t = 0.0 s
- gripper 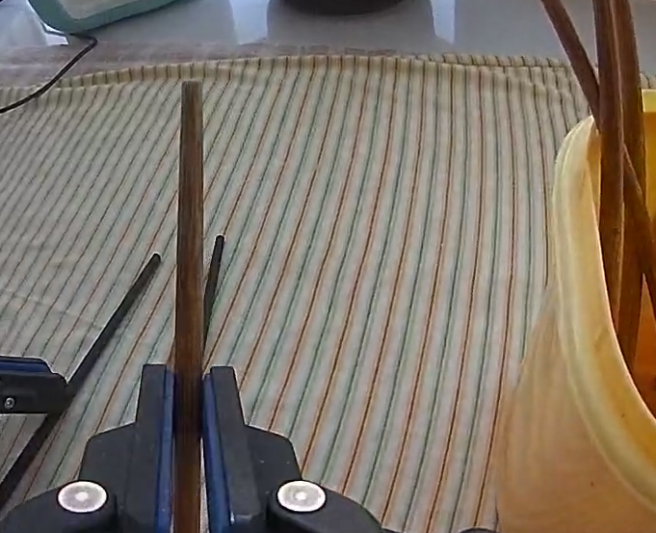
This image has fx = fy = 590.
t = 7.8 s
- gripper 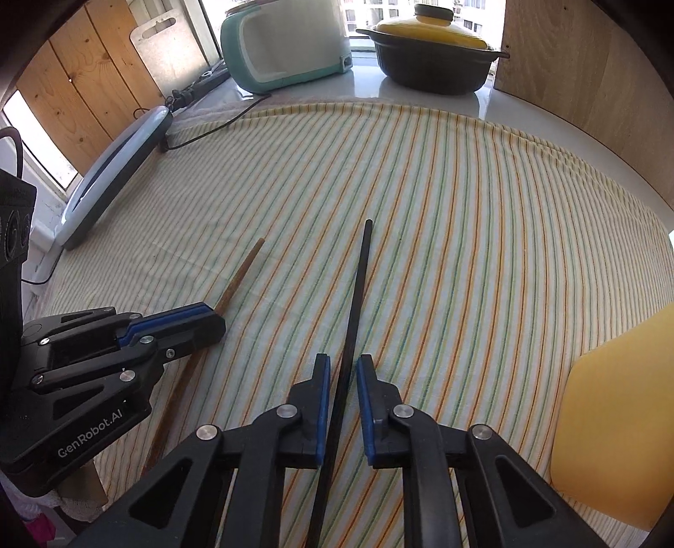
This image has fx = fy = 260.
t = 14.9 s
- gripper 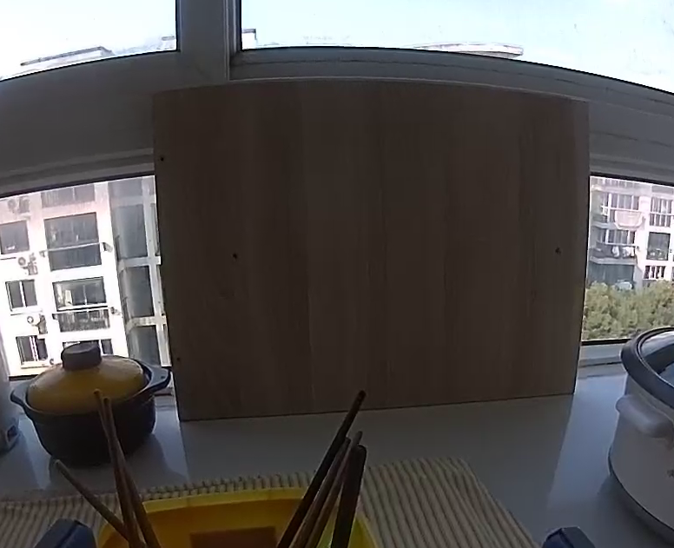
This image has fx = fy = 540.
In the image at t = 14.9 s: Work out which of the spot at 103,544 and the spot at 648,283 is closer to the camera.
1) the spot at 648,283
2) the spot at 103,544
2
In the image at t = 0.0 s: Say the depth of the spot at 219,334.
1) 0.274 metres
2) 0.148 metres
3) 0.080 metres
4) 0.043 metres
1
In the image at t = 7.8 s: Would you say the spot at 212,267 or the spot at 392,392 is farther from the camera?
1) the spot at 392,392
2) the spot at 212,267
2
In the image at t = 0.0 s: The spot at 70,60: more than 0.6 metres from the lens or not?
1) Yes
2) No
2
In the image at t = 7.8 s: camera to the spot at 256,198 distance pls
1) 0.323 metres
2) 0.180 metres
2
